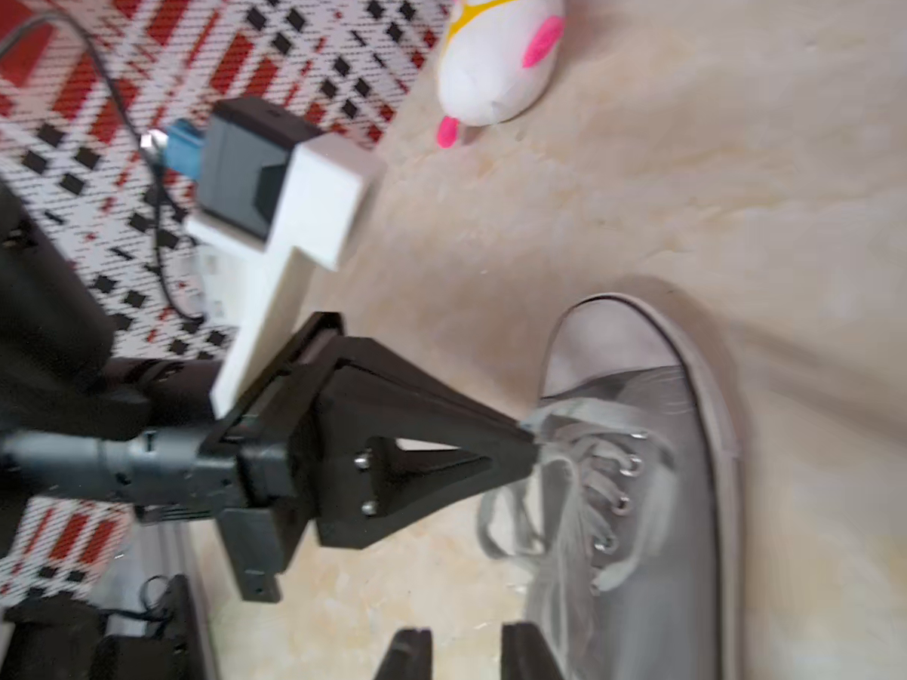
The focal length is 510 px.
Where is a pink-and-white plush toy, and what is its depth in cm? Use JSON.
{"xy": [508, 17], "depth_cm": 38.2}
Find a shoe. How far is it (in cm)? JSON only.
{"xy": [633, 546], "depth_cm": 19.8}
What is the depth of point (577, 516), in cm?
20.9
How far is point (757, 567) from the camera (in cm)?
20.9
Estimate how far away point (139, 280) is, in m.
0.61
